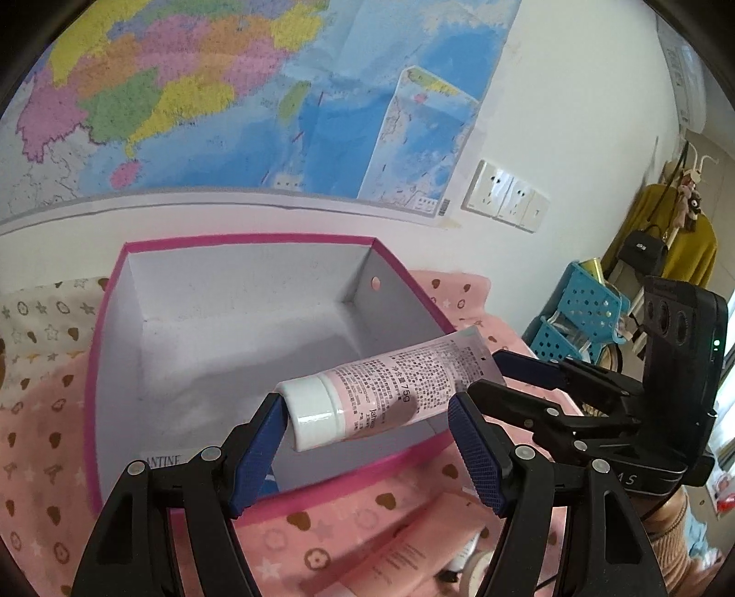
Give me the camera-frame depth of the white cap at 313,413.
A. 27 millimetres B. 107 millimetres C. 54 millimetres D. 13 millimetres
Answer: B. 107 millimetres
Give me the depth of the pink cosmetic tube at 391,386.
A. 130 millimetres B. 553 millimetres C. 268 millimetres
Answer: A. 130 millimetres
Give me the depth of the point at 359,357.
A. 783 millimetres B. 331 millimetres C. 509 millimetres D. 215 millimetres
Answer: B. 331 millimetres
